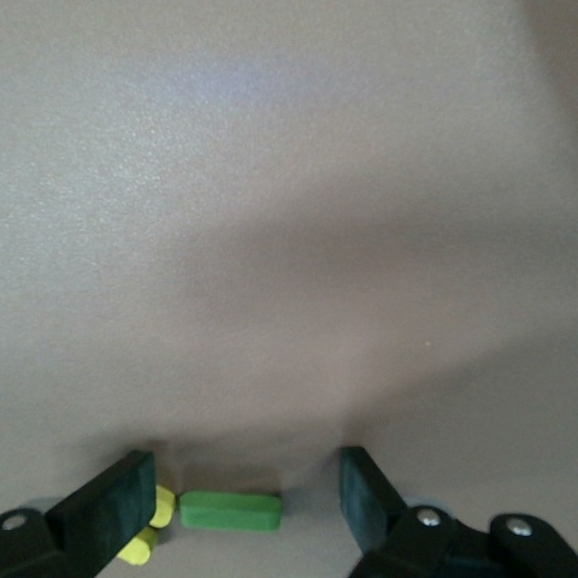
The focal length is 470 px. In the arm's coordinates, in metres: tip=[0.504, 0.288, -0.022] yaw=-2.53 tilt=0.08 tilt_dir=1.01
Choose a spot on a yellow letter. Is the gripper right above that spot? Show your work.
Yellow letter: at (165, 508)
Where the gripper would land: (251, 460)
Gap right in the image ≈ -0.025 m
Gap up in the image ≈ -0.007 m
Image right, in the arm's axes = (cos(yaw), sin(yaw)) = (cos(-2.53), sin(-2.53)) = (-0.819, -0.574)
Image up, in the arm's axes = (-sin(yaw), cos(yaw)) = (0.574, -0.819)
Move = gap right × image right + gap up × image up = -0.025 × (-0.819, -0.574) + (-0.007) × (0.574, -0.819) = (0.016, 0.020) m
New position = tip + move = (0.504, 0.288) + (0.016, 0.020) = (0.520, 0.308) m
Distance to move = √(0.016² + 0.020²) = 0.026 m
Lined up (within 0.02 m)? 0.026 ≥ 0.02, so no
